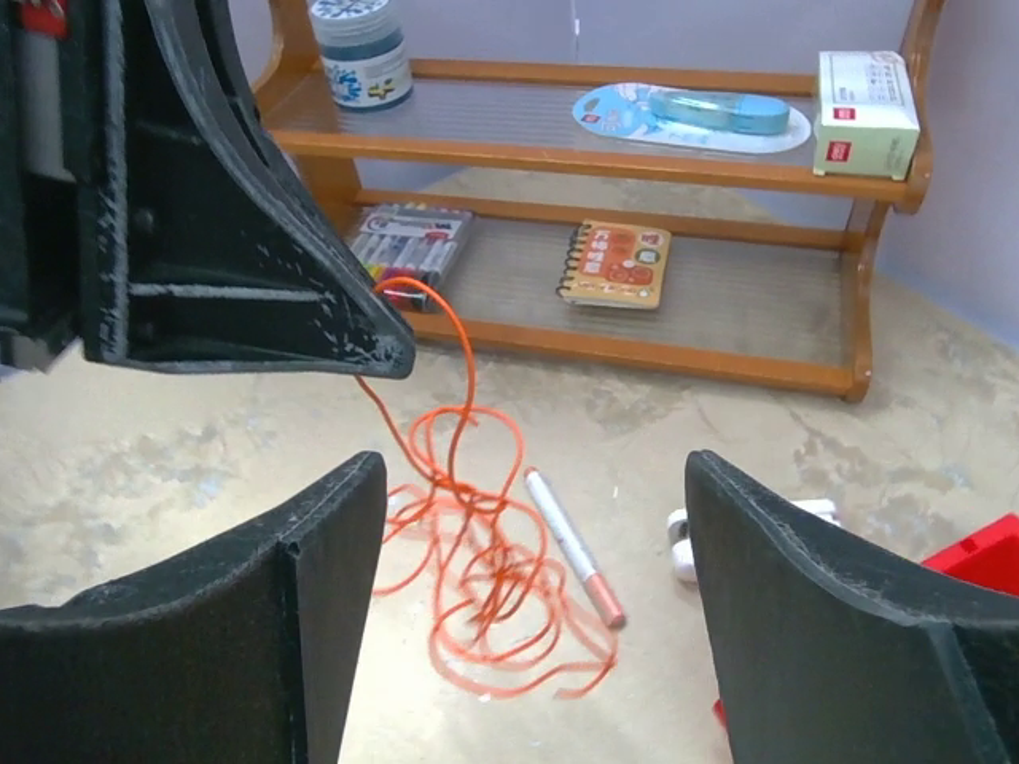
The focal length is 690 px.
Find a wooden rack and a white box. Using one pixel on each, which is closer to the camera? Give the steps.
Wooden rack: at (709, 330), depth ≈ 56.7 cm
White box: at (868, 128), depth ≈ 40.3 cm
Comparison: 40.3 < 56.7
Closer to the camera: white box
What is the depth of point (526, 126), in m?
0.506
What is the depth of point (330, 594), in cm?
10.8
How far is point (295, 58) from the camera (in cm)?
56.5
